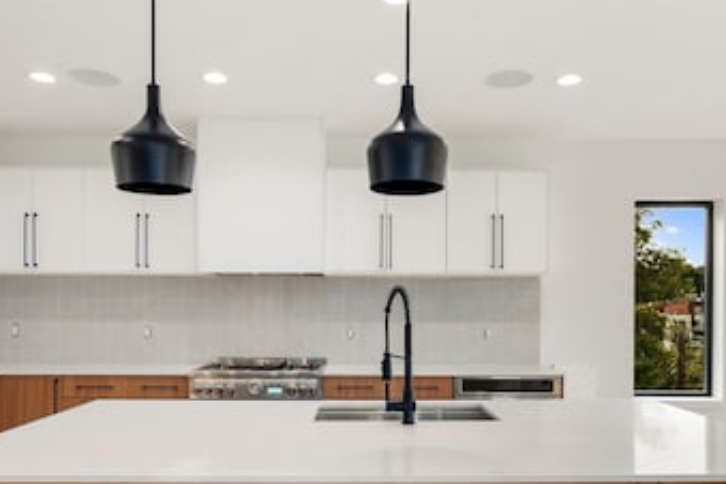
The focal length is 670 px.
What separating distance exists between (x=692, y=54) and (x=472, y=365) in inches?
93.4

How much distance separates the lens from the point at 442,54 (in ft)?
10.8

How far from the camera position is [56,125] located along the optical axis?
4615 millimetres

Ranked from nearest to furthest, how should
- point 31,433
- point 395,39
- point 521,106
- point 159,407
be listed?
point 31,433
point 159,407
point 395,39
point 521,106

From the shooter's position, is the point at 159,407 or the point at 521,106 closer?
the point at 159,407

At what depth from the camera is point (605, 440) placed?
1.99 meters

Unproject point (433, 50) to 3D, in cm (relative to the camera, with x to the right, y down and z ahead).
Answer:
(33, -88, 325)

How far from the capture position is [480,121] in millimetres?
4412

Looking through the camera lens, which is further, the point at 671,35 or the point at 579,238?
the point at 579,238

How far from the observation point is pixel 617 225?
15.6ft

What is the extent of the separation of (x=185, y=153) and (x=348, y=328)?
283cm

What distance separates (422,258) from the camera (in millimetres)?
4476

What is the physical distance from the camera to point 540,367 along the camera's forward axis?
4.61 m

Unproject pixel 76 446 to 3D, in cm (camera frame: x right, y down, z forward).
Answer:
(-82, 59, 185)

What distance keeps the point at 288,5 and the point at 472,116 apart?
1.81 m

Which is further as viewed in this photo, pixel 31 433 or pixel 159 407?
pixel 159 407

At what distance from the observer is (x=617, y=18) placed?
2921mm

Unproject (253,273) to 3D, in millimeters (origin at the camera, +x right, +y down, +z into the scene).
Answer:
(-716, 216, 4386)

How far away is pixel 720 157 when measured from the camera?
4.78 meters

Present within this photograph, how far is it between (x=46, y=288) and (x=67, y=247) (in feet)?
1.76

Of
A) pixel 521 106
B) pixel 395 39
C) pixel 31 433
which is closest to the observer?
pixel 31 433

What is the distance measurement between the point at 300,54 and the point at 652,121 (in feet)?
7.72

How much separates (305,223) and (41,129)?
198cm
